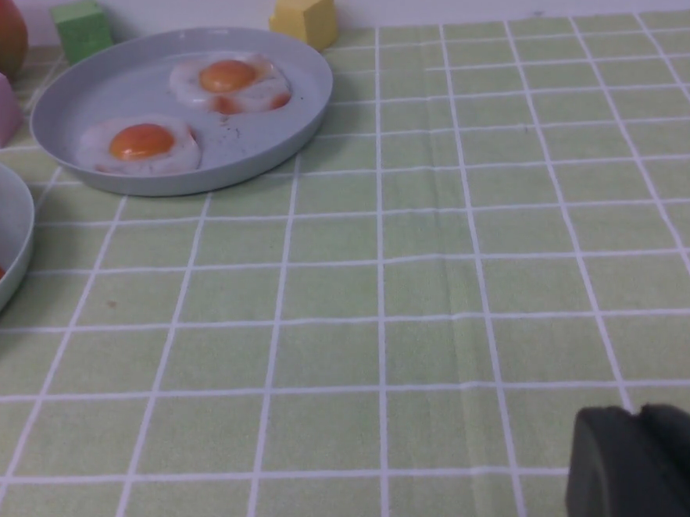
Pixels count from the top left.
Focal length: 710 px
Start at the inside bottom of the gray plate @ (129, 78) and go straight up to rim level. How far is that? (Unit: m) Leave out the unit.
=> 0.016
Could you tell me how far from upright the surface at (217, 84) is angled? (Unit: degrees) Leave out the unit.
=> 82
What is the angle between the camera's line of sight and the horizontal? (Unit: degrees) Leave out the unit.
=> 41
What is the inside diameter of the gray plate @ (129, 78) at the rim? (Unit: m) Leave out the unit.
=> 0.179
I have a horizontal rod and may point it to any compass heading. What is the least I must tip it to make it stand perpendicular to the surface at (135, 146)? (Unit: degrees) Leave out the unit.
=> 80
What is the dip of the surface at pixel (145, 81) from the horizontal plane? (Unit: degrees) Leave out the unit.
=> 3
